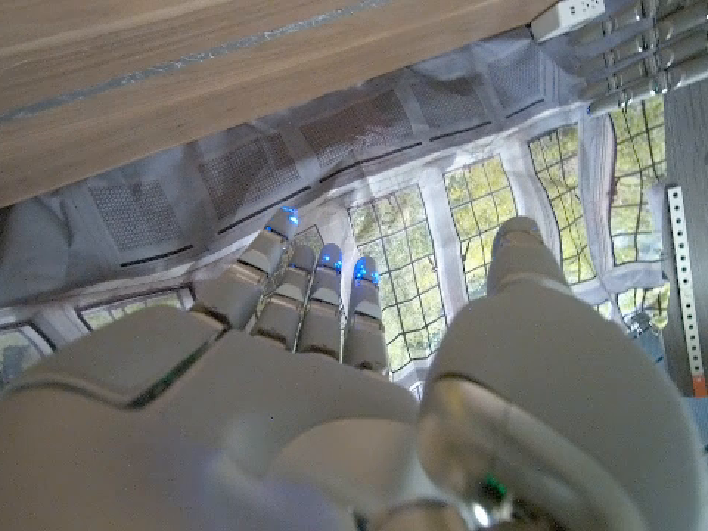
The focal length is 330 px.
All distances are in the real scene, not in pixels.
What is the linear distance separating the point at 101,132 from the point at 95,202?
185mm

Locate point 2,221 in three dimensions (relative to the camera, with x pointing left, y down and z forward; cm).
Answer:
(56.9, -6.5, 52.6)

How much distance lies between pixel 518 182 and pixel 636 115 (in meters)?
0.367

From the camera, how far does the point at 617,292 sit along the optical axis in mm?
925

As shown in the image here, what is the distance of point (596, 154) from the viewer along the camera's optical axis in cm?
82.8

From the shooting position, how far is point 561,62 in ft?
2.587

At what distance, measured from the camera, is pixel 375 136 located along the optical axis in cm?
63.8

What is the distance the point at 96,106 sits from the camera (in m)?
0.365

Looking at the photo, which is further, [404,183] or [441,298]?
[441,298]

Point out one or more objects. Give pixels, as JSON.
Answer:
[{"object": "leaded window", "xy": [465, 235]}]

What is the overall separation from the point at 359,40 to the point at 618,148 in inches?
28.59

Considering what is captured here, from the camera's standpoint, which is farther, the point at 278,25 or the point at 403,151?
the point at 403,151

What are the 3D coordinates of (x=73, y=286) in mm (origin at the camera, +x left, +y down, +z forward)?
(462, 33, 533)

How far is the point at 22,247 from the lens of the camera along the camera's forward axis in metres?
0.519

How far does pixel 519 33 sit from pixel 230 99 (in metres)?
0.674

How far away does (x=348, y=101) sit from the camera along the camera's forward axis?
0.665m

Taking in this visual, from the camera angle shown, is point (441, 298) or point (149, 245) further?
point (441, 298)

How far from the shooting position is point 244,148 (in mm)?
609
